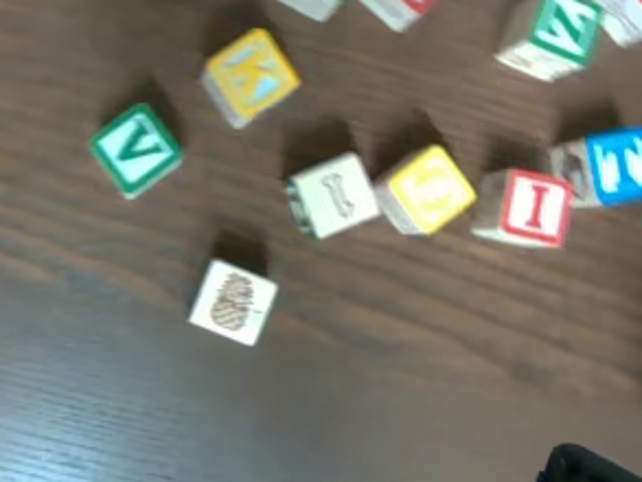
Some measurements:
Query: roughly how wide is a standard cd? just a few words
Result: about 12 cm across
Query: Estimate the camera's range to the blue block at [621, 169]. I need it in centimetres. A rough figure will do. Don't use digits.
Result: thirty-five centimetres
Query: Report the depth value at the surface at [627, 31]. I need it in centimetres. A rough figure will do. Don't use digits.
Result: thirty-seven centimetres
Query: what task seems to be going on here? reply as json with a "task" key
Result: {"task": "picking up or sorting toy alphabet blocks on a table"}
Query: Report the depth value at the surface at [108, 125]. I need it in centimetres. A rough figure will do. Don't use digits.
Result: thirty centimetres
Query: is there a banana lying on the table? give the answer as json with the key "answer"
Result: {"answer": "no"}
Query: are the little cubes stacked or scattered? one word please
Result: scattered
